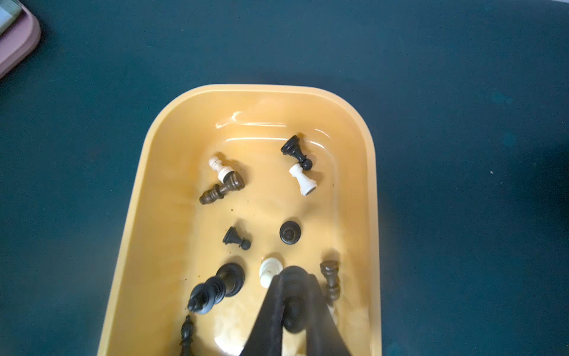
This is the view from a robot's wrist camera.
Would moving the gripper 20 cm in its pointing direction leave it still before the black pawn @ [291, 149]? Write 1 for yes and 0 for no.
0
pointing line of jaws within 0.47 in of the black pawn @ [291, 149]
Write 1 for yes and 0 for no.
0
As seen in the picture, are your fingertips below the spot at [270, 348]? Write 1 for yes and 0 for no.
0
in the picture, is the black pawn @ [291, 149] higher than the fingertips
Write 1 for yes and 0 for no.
1
